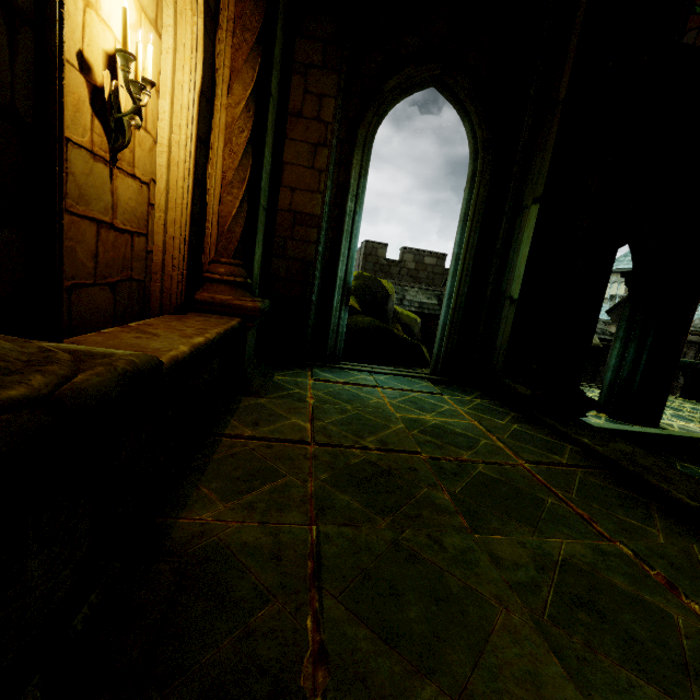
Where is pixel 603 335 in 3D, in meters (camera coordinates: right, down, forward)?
(15.02, -0.88, 20.77)

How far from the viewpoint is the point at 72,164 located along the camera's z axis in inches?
89.4

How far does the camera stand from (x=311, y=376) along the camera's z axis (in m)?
5.65

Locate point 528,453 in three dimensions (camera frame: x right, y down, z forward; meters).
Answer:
(1.94, 1.12, 3.80)

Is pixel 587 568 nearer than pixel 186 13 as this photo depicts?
Yes

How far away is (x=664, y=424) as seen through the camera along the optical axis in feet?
26.5

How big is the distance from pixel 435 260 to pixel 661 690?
19.8 m

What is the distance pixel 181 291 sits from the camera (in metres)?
3.85

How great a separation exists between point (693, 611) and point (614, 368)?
735cm

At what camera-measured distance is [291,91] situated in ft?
17.5

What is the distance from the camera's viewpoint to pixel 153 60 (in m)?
3.12

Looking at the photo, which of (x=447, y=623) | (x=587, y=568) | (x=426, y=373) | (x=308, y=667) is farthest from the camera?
(x=426, y=373)

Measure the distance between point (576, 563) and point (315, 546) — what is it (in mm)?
1682

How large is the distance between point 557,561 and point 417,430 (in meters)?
1.97

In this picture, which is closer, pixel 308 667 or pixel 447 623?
pixel 308 667

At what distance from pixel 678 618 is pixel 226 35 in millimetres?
6476

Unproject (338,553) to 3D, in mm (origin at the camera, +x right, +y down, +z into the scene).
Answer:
(-65, 1149, 1971)

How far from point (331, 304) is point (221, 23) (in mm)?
3804

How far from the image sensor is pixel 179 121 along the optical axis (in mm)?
3469

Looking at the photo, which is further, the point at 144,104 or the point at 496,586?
the point at 144,104

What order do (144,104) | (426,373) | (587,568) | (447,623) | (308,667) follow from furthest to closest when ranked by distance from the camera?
(426,373) > (144,104) > (587,568) > (447,623) > (308,667)

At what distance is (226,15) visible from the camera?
403 cm

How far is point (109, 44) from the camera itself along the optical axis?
2.49 metres
